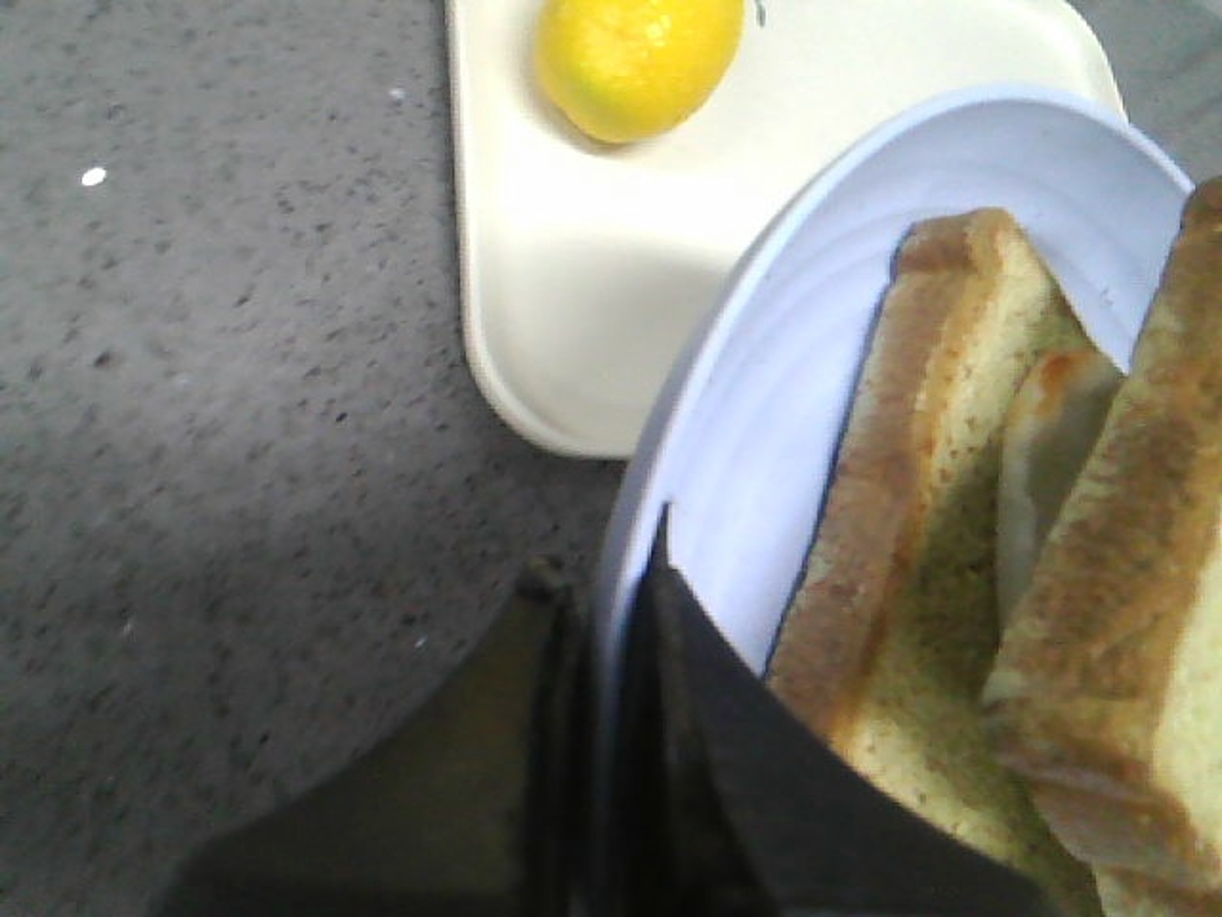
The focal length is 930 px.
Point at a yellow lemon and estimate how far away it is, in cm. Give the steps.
Pixel: (634, 60)
Endpoints: (535, 72), (726, 72)
Span in the image = 726 - 535 = 191 px
Physical span ~ 6.0 cm
Distance = focal length * physical span / span in the image = 930 * 6.0 / 191 = 29.2 cm
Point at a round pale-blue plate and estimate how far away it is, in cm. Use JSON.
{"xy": [766, 383], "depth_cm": 16.6}
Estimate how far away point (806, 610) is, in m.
0.16
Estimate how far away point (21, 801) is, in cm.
17.4
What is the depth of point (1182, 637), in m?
0.12
